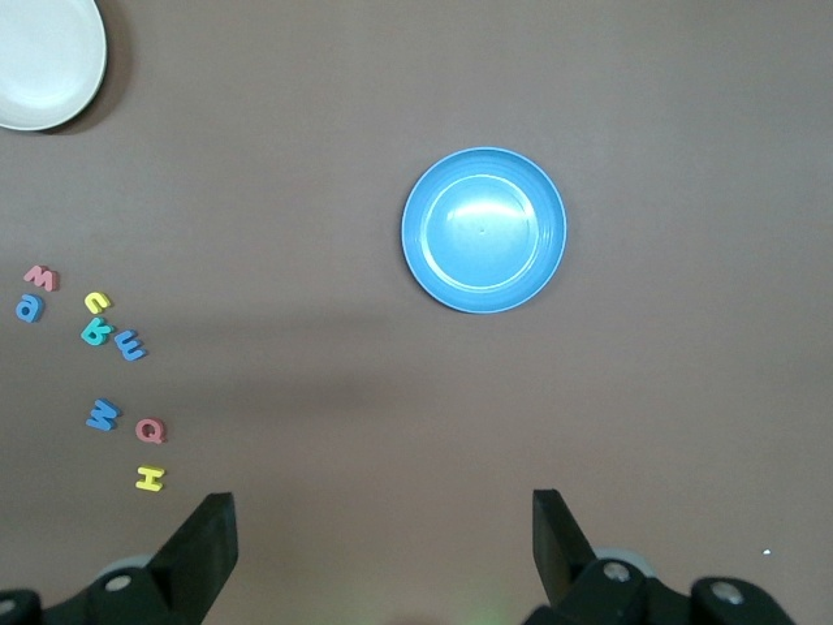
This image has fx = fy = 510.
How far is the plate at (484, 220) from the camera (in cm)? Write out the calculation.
Actual size ≈ 19.5 cm
Edge pixels: (484, 147), (484, 313)
Size in the image = 313 − 147 = 166 px
Distance = focal length × actual size / size in the image = 510 × 19.5 / 166 = 59.9 cm
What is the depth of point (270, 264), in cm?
62.9
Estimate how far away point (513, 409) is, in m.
0.654
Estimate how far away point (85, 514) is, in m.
0.681
